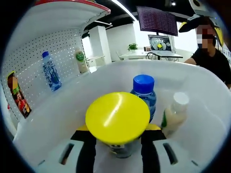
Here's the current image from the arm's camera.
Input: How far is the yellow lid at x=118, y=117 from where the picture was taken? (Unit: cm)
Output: The yellow lid at x=118, y=117 appears at a camera distance of 6.9cm.
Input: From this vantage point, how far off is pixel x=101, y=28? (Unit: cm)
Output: The camera sees pixel x=101, y=28 at a depth of 327.4cm.
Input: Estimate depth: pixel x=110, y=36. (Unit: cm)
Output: Pixel x=110, y=36 appears at a camera distance of 413.6cm.
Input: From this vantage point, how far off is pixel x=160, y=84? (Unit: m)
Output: Looking through the camera, pixel x=160, y=84 is about 0.179m away.
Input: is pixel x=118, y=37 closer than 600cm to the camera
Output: yes
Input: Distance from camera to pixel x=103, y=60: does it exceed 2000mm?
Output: yes
